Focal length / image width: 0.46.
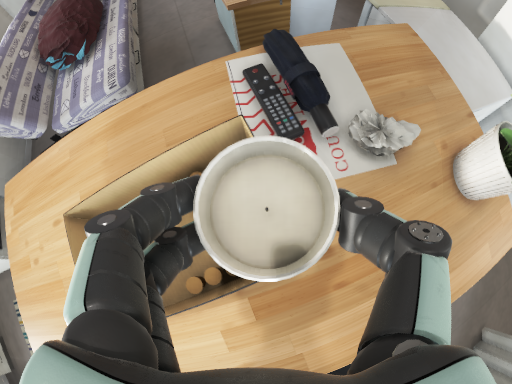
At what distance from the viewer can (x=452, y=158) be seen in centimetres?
37.1

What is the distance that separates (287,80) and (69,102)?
1486 millimetres

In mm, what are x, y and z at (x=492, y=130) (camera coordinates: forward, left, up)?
(252, -404, 105)

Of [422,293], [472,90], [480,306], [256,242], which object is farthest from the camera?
[480,306]

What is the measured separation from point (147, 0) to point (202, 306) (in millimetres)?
2958

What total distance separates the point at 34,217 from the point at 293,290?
62.5 cm

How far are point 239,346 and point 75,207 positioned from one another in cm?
33.8

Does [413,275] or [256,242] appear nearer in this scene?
[413,275]

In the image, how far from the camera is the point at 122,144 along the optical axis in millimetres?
424

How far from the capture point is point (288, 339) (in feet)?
1.088

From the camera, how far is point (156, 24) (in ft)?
5.570

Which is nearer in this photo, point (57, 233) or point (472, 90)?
point (57, 233)

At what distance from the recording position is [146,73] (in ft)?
5.116

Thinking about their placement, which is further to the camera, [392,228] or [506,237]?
[506,237]

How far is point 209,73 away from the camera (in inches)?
17.43

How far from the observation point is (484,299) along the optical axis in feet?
3.364

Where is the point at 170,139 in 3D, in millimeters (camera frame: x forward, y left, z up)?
(417, 159, 98)

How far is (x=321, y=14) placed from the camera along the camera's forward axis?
4.249ft

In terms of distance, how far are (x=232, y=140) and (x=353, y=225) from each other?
25.7 centimetres

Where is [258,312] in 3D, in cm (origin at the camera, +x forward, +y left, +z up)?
(34.5, -0.4, -19.1)

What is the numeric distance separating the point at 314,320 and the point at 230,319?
0.135 metres

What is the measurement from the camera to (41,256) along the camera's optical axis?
0.389m

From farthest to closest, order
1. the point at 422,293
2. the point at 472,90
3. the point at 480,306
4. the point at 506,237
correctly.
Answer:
the point at 480,306 > the point at 472,90 > the point at 506,237 > the point at 422,293
